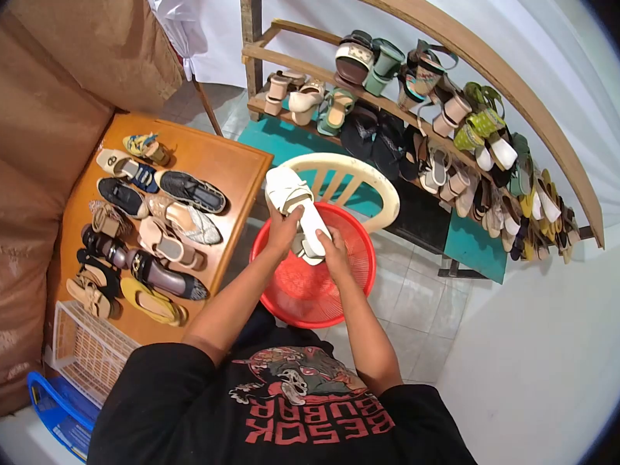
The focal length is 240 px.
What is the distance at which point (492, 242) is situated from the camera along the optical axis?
3.378ft

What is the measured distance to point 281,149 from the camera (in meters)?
0.882

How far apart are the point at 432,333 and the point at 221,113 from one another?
7.453 feet

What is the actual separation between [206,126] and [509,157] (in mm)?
1703

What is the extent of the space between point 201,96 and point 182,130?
0.381 m

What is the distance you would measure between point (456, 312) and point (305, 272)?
4.573 feet

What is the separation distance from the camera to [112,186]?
0.587 meters

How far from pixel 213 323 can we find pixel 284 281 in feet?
2.101

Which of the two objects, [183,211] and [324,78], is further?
[183,211]

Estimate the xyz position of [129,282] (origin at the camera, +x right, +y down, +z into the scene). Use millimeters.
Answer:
(-531, 152, 547)

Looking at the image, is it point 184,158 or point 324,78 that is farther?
point 184,158

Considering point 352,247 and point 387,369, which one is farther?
point 352,247

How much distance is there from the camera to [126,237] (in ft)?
2.043

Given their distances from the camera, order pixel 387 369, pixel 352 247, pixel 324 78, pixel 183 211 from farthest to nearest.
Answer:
pixel 352 247, pixel 183 211, pixel 324 78, pixel 387 369

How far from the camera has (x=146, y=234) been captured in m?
0.584

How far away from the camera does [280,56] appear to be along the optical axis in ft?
1.549

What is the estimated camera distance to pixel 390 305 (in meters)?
1.501

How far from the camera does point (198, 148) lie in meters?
0.694

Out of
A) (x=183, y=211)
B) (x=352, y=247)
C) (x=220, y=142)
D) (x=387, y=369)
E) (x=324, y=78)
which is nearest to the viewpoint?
(x=387, y=369)

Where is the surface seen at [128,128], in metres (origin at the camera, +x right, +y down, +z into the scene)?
(-0.713, -0.416, 0.673)

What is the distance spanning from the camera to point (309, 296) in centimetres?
100.5

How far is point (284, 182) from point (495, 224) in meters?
0.797

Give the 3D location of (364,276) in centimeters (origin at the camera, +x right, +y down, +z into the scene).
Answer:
(21.7, 17.5, 91.8)
